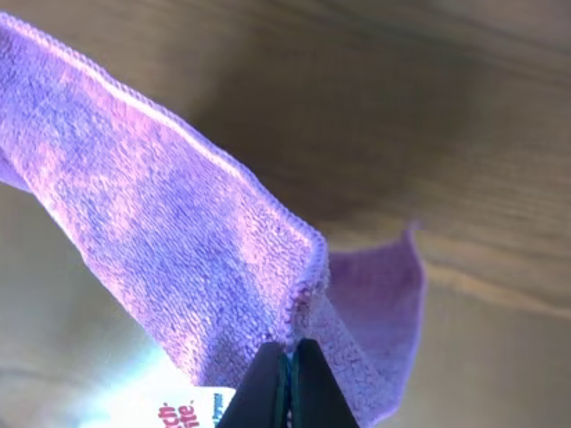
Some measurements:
Camera-to-point at x=409, y=389 range? A rough figure will do. Don't use digits.
three hundred seventy-nine millimetres
Work out how far the point at x=495, y=392 is from the camera's viewpoint. A rough figure will do. Don't use digits.
three hundred sixty-nine millimetres
So how far away from us is the point at x=329, y=57 in this picture? A rough figure will do. Don't use digits.
four hundred four millimetres
